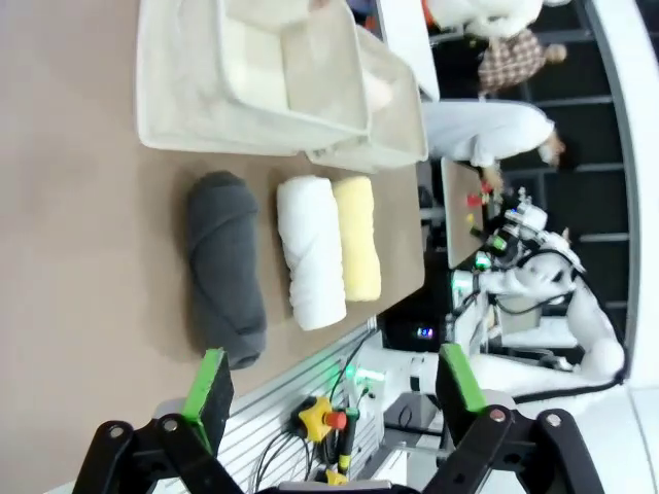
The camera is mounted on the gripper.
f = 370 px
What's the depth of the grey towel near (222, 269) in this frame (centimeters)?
I'd say 36.4 cm.
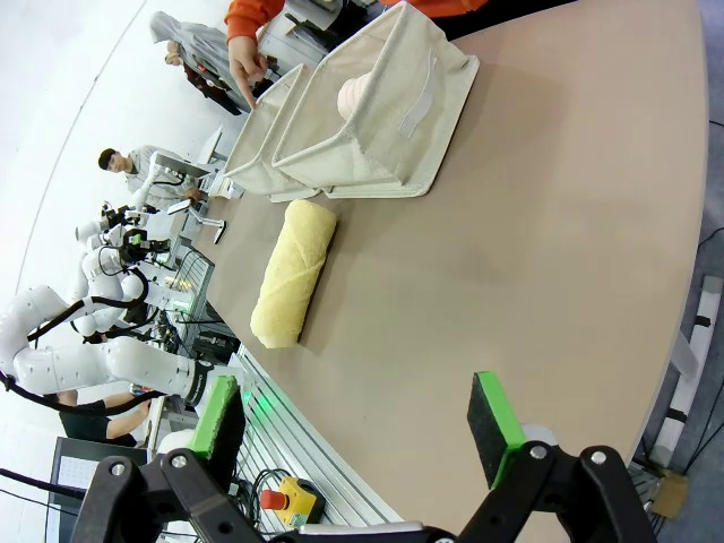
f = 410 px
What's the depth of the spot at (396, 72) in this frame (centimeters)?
I'd say 41.6 cm.
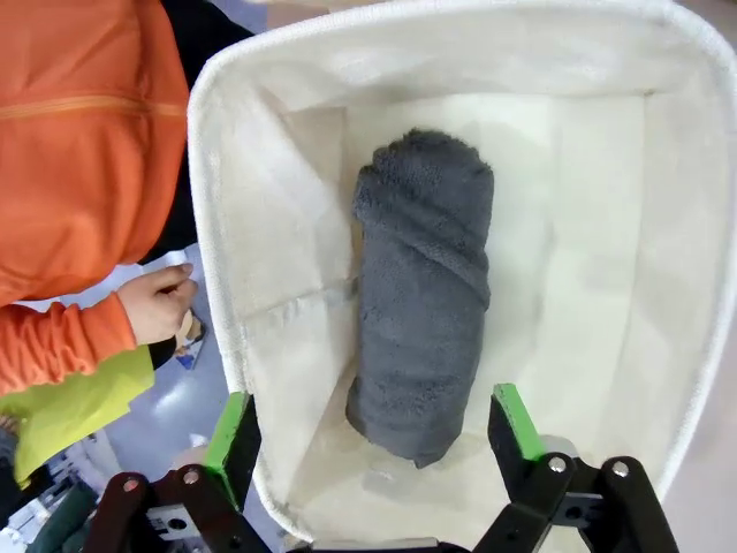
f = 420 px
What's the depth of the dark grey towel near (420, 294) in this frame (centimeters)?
I'd say 21.1 cm.
